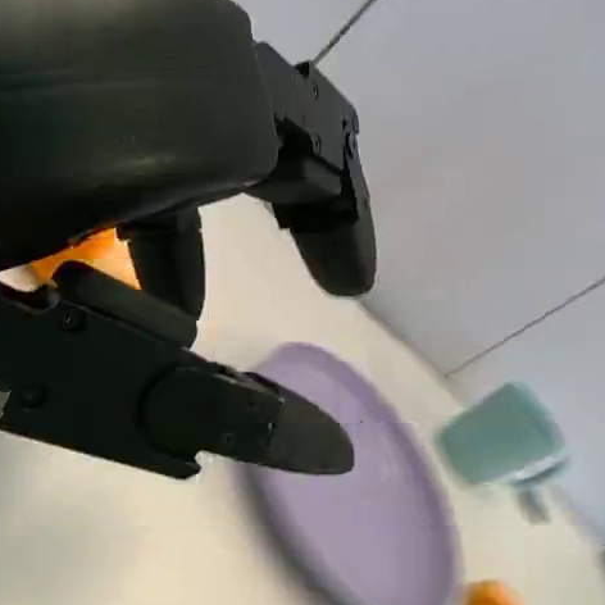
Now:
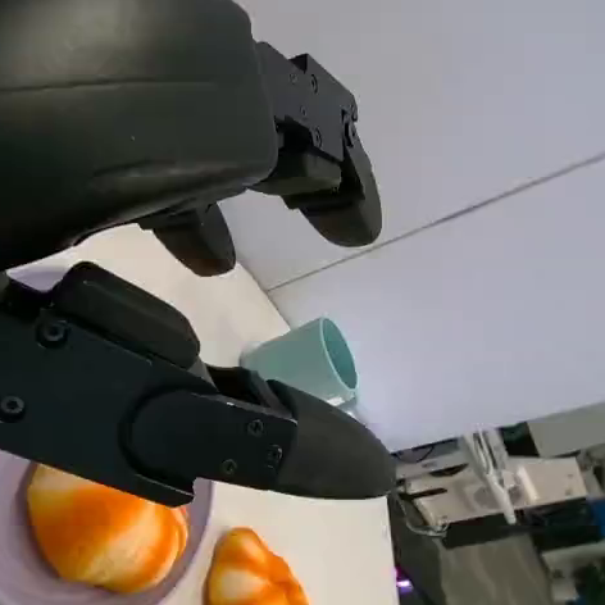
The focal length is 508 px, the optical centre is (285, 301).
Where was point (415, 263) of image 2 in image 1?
[593, 324]
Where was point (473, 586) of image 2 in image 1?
out of view
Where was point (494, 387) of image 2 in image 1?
out of view
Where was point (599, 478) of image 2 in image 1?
out of view
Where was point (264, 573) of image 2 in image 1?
out of view
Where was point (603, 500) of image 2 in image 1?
out of view
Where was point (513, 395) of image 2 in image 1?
out of view
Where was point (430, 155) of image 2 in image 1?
[584, 221]
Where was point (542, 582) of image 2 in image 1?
out of view
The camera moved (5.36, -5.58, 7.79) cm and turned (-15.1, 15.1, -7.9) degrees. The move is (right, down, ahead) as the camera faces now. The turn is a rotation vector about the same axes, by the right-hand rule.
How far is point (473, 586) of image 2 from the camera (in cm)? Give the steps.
Same point in image 1: out of view, so can't triangulate
Estimated depth: about 251.3 cm
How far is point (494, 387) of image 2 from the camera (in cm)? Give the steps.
Same point in image 1: out of view, so can't triangulate
Estimated depth: about 70.7 cm
